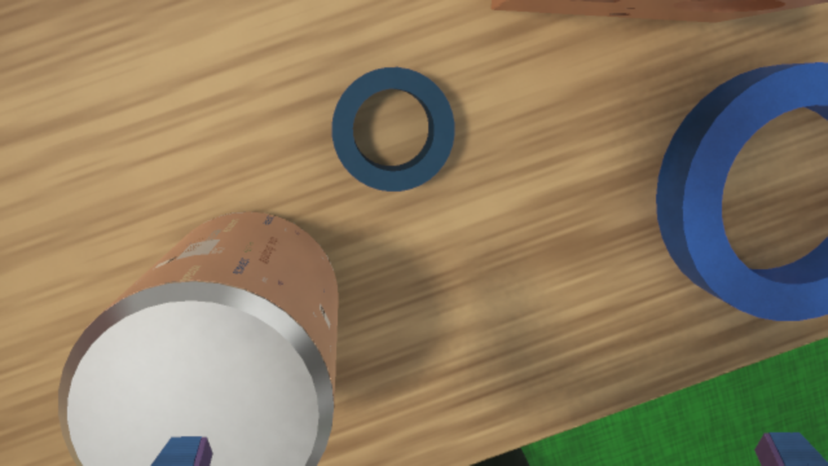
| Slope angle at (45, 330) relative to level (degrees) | 0 |
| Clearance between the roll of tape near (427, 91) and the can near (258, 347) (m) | 0.032 |
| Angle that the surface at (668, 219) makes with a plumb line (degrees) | 0 |
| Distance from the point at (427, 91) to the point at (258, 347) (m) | 0.126 |
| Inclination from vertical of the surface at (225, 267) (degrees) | 0 |
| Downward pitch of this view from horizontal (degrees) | 76 |
